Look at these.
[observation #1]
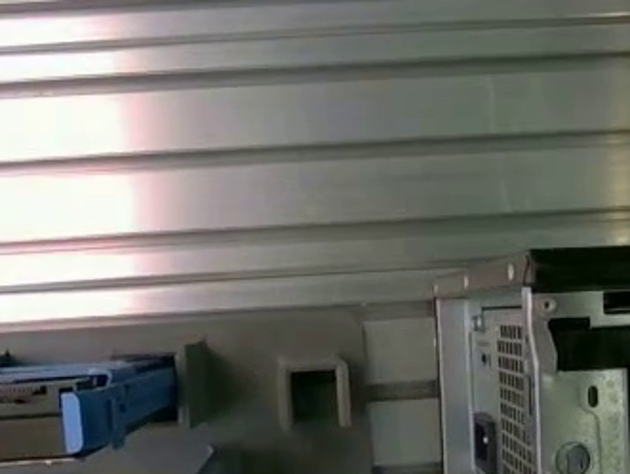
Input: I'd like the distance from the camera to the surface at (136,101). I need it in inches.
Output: Depth: 14.9 inches.
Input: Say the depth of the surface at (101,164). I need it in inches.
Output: Close to 14.8 inches.
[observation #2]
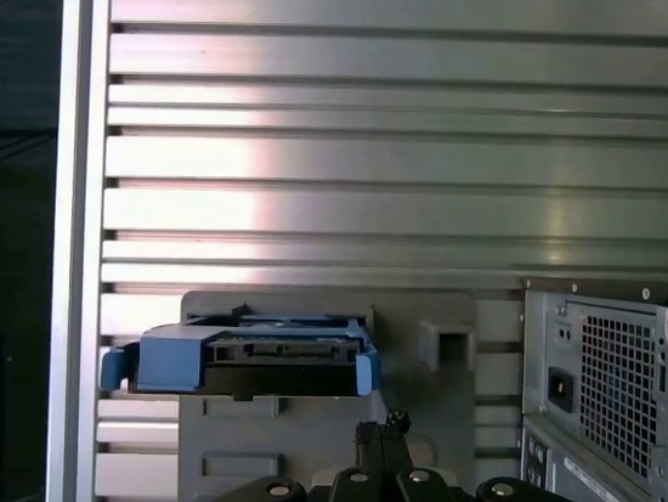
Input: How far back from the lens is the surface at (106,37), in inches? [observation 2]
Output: Its depth is about 14.6 inches.
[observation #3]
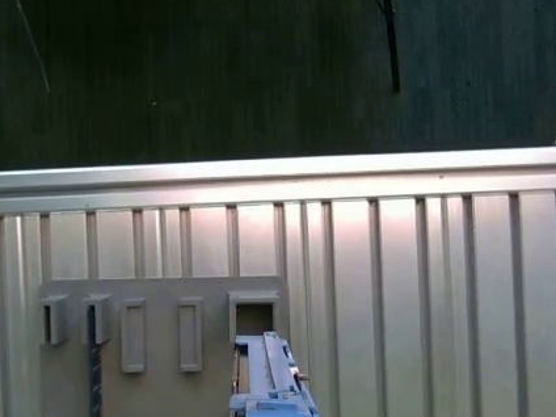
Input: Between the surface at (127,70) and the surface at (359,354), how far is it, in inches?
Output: Just about 41.3 inches.
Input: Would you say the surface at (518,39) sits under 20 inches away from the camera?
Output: Nope
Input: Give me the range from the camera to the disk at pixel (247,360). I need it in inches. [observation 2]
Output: Its depth is about 8.2 inches.
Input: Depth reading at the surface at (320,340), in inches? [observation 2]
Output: 8.7 inches, roughly.
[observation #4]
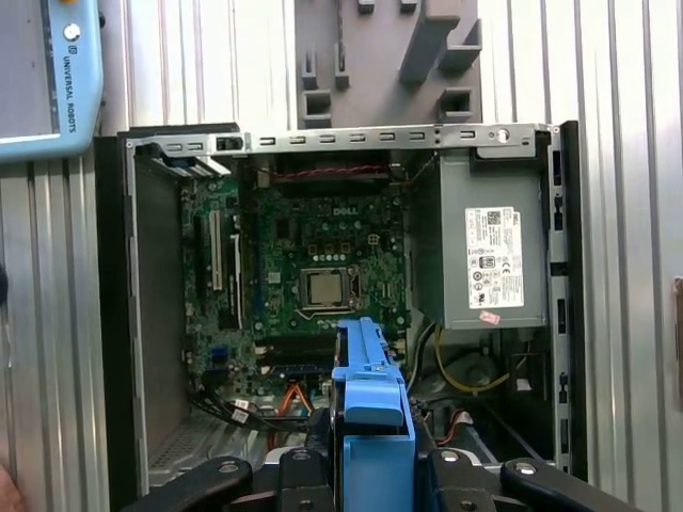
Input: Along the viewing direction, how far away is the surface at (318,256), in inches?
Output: 18.1 inches, roughly.
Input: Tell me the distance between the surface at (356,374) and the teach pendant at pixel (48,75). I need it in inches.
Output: The distance is about 19.4 inches.
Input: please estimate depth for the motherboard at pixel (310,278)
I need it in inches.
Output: Somewhere near 18.1 inches.
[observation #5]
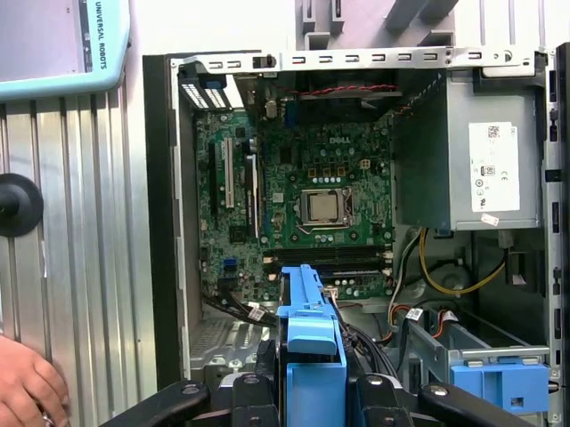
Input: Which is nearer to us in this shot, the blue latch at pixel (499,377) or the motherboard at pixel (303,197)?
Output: It looks like the blue latch is nearer.
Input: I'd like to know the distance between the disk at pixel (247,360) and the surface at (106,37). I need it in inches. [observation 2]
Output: Around 11.8 inches, point to point.
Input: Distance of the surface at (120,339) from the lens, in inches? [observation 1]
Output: 14.2 inches or so.
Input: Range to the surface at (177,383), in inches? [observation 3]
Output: Looks like 16.2 inches.
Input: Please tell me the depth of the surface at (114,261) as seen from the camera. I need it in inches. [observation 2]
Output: Depth: 14.5 inches.
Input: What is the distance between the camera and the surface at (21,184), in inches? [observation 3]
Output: About 16.7 inches.
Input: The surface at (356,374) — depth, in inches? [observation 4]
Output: Looks like 5.8 inches.
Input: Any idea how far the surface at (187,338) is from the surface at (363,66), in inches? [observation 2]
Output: Somewhere around 10.0 inches.
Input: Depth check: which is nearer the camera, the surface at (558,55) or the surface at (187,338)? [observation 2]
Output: The surface at (187,338) is closer to the camera.
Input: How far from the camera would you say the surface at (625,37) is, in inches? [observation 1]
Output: That's 15.0 inches.
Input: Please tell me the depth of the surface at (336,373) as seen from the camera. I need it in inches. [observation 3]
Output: It's roughly 17.0 inches from the lens.
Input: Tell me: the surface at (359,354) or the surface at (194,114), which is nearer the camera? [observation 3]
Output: It looks like the surface at (359,354) is nearer.
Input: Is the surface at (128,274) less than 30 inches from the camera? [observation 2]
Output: Yep
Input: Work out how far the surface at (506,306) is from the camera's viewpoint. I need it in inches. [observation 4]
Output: That's 12.8 inches.
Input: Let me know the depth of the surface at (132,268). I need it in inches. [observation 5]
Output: About 18.2 inches.
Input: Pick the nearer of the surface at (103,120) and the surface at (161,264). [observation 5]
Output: The surface at (161,264) is closest.
